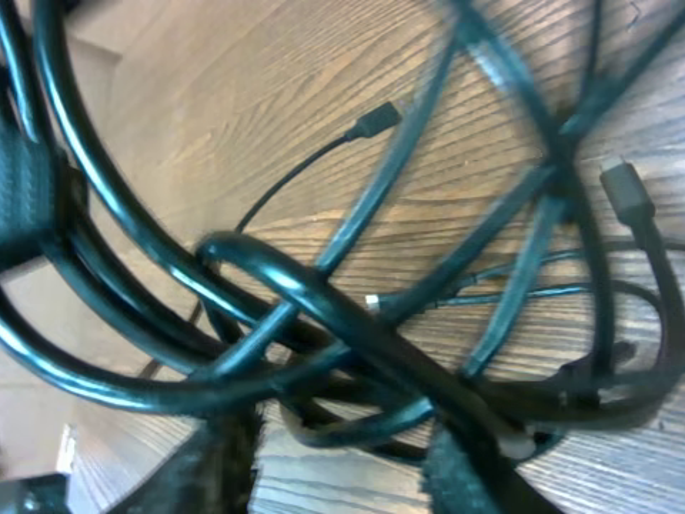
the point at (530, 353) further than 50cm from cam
No.
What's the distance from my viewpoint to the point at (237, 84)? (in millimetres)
483mm.
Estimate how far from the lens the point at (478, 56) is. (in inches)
10.2in.
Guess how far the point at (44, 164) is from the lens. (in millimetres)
71mm.
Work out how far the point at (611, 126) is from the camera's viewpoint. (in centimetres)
20.1cm.
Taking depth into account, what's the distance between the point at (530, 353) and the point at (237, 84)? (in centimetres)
40.0cm.
